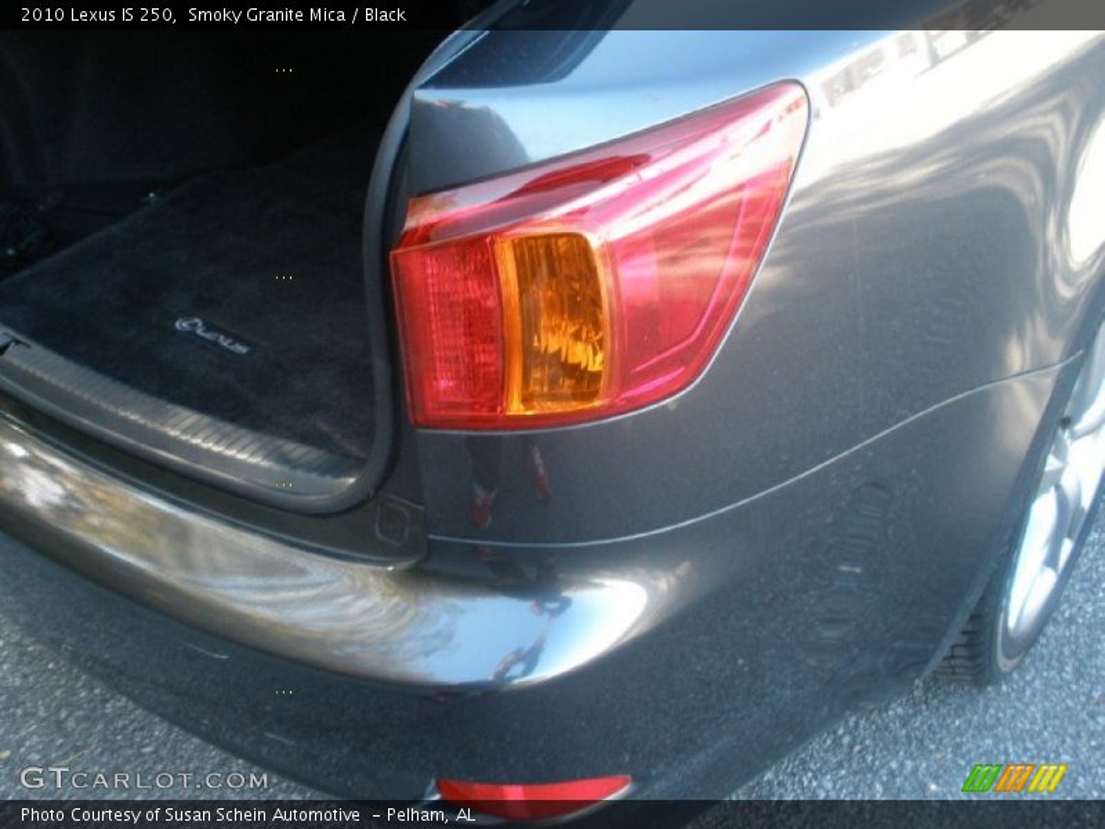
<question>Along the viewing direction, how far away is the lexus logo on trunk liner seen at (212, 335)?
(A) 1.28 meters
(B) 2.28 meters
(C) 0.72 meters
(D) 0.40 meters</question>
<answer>B</answer>
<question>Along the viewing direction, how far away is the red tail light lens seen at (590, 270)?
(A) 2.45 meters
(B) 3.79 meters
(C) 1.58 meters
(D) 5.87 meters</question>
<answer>C</answer>
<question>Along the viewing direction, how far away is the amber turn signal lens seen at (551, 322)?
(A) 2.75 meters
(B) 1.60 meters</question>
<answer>B</answer>
